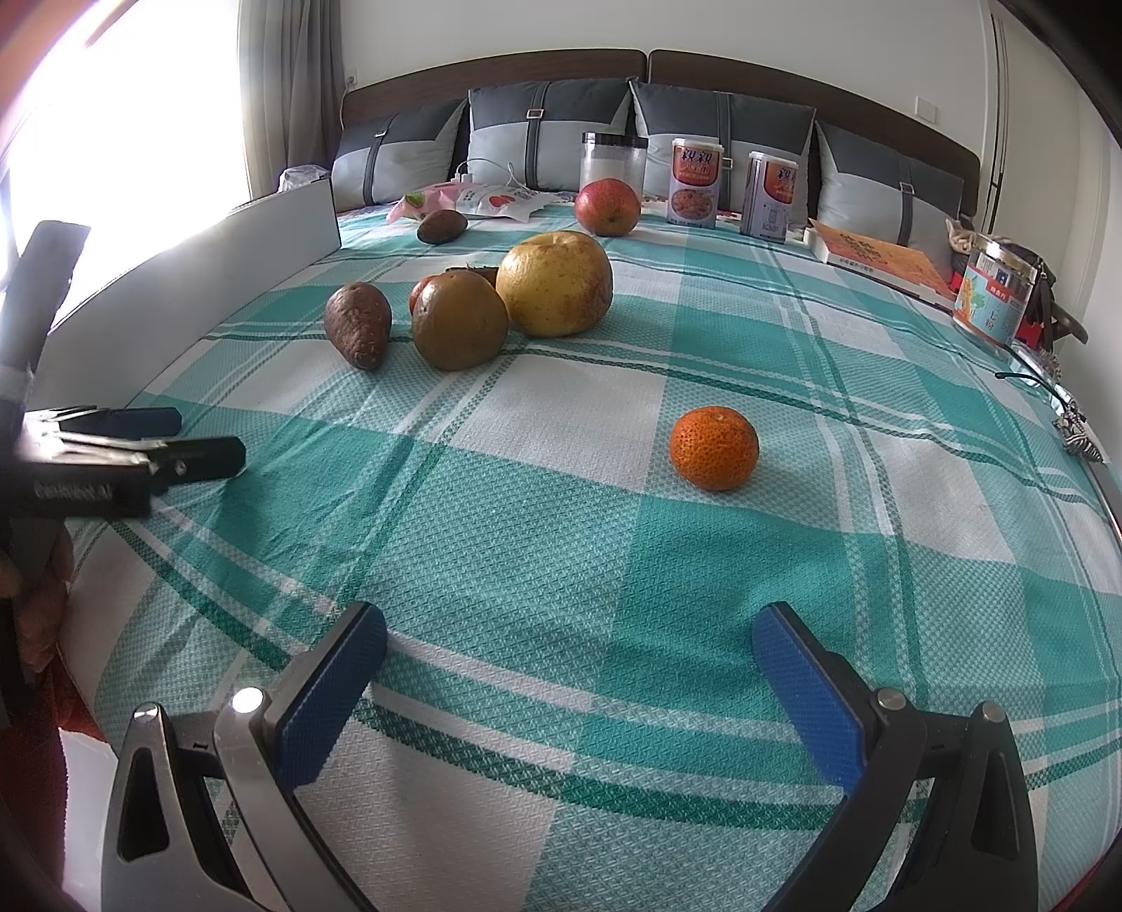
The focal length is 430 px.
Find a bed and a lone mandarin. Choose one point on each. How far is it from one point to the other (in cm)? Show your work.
Bed: pixel (562, 562), depth ≈ 12.4 cm
Lone mandarin: pixel (714, 450), depth ≈ 13.3 cm
Difference in the image plane ≈ 5.9 cm
Depth difference = 13.3 − 12.4 = 0.9 cm
Total distance = √(difference in the image plane² + depth difference²) = √(5.9² + 0.9²) = 6.0 cm
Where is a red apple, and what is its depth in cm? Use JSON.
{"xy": [607, 206], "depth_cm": 36.4}
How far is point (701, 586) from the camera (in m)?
0.117
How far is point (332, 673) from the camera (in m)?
0.074
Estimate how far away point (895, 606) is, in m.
0.107
